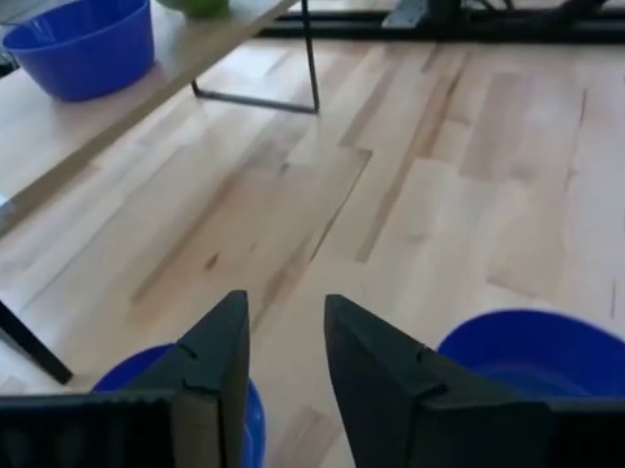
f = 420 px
Should the hand be moved left or right to match up with the blue bowl located at 82,46? Tell me briefly.
=> left
Quick one: in the hand's frame, is the blue bowl located at 82,46 up or down from the tool line, and how far? Tell me briefly.
=> That's 8.2 centimetres up, gripper frame.
